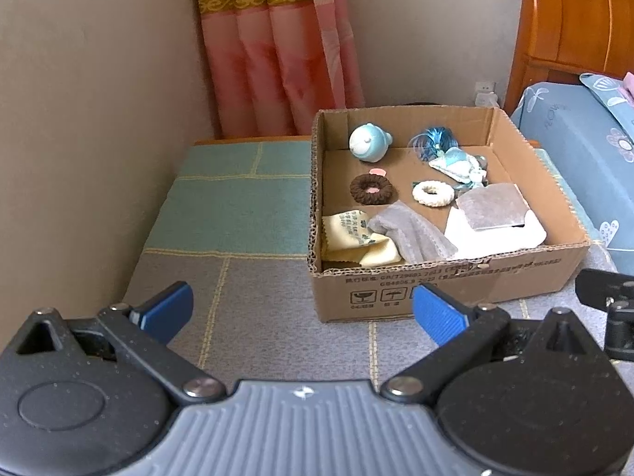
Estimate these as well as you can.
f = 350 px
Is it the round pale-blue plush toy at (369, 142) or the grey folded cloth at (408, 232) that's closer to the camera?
The grey folded cloth
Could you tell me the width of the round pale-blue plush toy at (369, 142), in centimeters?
~4.9 cm
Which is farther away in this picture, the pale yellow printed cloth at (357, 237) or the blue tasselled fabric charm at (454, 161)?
The blue tasselled fabric charm
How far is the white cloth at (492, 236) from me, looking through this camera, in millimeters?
~310 mm
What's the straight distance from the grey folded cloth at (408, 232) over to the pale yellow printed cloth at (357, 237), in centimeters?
~4.8 cm
